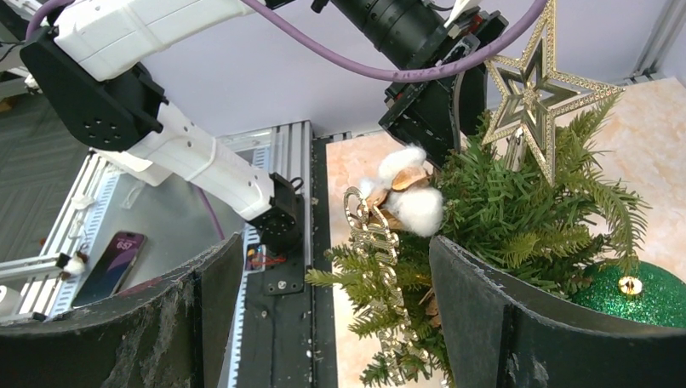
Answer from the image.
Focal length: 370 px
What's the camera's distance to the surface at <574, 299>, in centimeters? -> 24 cm
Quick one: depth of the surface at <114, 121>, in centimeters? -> 36 cm
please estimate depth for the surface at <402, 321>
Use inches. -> 9 in
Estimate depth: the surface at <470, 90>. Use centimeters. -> 36 cm
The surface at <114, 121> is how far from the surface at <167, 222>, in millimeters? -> 433 mm
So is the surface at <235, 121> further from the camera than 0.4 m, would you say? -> Yes
